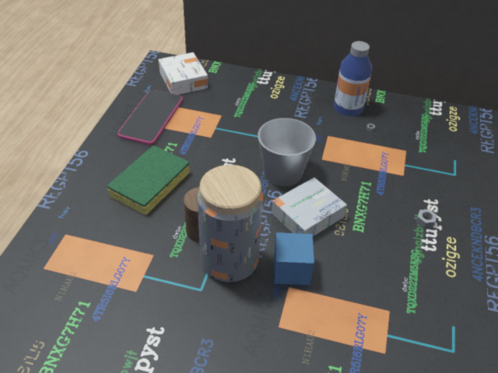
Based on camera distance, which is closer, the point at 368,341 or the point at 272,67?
the point at 368,341

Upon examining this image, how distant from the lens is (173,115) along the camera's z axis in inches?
40.06

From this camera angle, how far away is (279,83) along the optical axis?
110.1 cm

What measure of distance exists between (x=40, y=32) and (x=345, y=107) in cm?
180.7

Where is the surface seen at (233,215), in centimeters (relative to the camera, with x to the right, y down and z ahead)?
(-1.9, 3.5, 67.3)

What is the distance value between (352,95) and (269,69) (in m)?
0.443

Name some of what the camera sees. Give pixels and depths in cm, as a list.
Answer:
- box (183, 74): 105.8 cm
- jar (229, 222): 67.6 cm

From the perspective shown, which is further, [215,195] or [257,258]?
[257,258]

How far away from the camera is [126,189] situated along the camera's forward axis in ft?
2.799

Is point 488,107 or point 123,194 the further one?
point 488,107

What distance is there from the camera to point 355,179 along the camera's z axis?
919 millimetres

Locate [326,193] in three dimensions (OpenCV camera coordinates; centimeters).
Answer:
(11.7, 1.0, 85.5)

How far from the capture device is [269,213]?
2.823 ft

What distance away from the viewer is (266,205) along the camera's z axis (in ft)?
2.860

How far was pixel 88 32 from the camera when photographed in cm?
241.1

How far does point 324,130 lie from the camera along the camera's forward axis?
1.003 m

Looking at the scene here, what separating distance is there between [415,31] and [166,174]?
2.264 ft

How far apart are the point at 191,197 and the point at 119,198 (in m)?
0.138
